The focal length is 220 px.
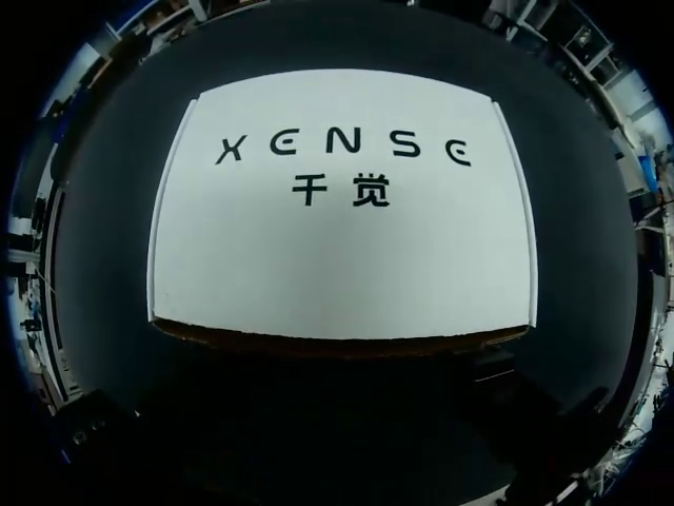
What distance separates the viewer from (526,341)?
0.124 metres

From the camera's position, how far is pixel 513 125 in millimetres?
142
